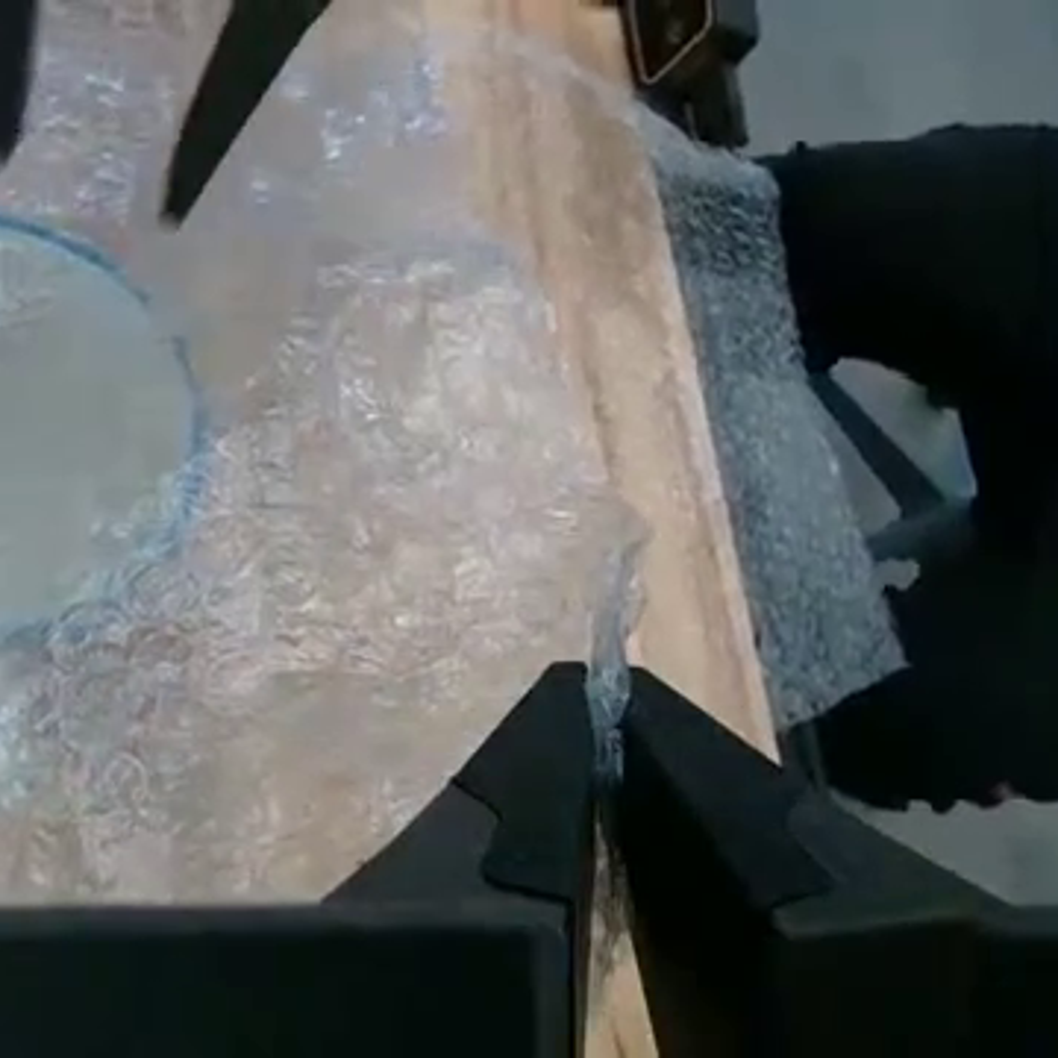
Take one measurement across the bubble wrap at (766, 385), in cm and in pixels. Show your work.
Real size ~ 23.9 cm
Edges: (711, 150), (840, 696)
Size in the image = sqrt((840 - 711)**2 + (696 - 150)**2) = 561 px
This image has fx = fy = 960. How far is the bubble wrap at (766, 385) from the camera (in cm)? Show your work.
Depth = focal length * real size / size in the image = 960 * 23.9 / 561 = 40.9 cm
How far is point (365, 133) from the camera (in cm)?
34.2
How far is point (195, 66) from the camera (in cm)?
31.7
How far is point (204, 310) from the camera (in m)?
0.301
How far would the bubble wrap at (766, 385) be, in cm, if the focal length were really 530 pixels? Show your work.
Depth = focal length * real size / size in the image = 530 * 23.9 / 561 = 22.6 cm
